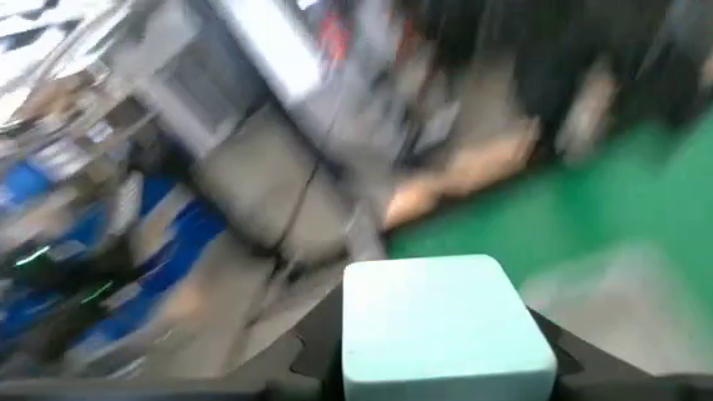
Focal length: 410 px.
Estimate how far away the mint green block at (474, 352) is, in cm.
6.4
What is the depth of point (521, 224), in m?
0.641
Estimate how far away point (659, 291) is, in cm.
43.8
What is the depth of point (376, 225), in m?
0.789
